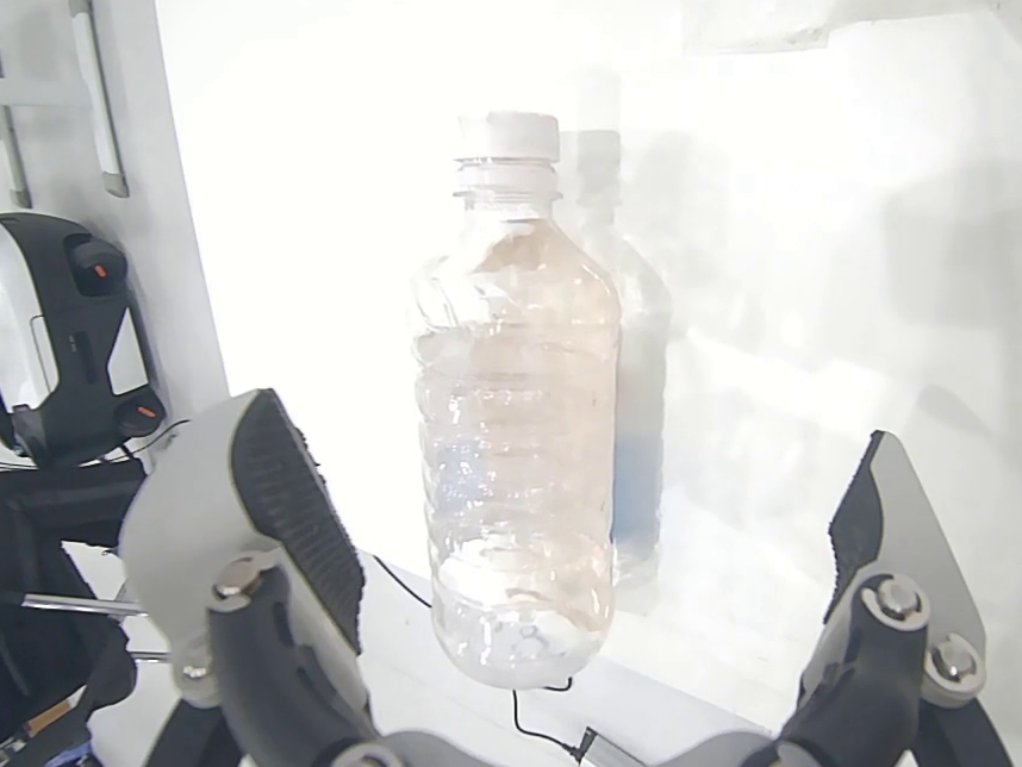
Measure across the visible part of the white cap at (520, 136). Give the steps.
True span ≈ 2.6 cm
Endpoints: (462, 135), (559, 138)
Span in the image = √((559 − 462)² + (138 − 135)²) = 97 px
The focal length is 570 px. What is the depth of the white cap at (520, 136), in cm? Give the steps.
Distance = focal length × true span ÷ span in the image = 570 × 2.6 ÷ 97 = 15.3 cm
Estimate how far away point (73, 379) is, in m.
1.414
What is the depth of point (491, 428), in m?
0.169
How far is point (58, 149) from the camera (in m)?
1.507
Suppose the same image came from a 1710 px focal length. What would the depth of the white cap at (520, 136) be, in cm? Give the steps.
Distance = focal length × true span ÷ span in the image = 1710 × 2.6 ÷ 97 = 45.8 cm
